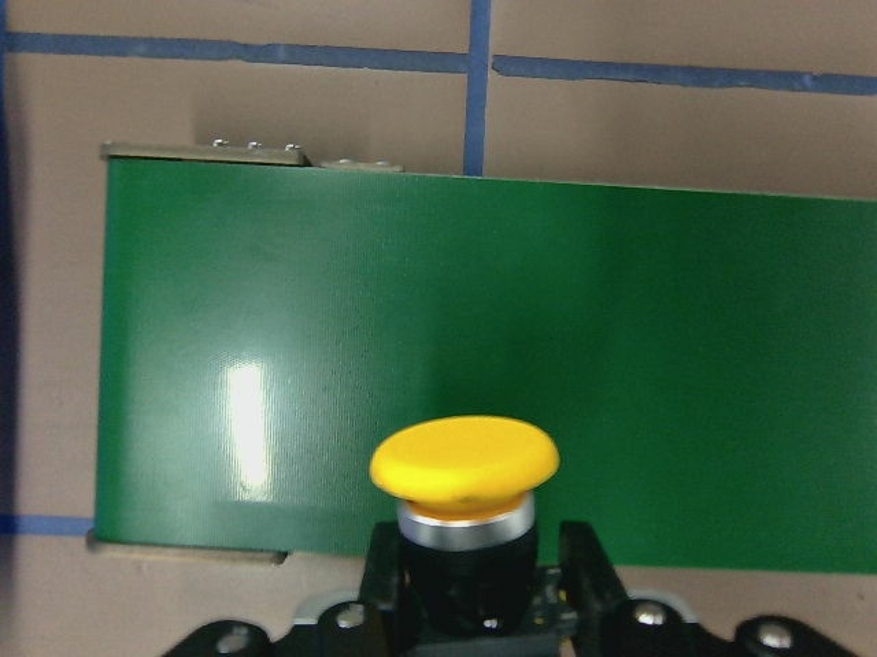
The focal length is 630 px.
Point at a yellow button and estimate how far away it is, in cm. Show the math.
Pixel: (467, 466)
Edges: (370, 466), (558, 466)
Size in pixels = 558 - 370 = 188 px
Actual size ≈ 4.5 cm
Depth = focal length * actual size / size in pixels = 630 * 4.5 / 188 = 15.1 cm
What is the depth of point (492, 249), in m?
0.224
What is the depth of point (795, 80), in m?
0.290
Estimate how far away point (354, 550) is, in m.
0.226
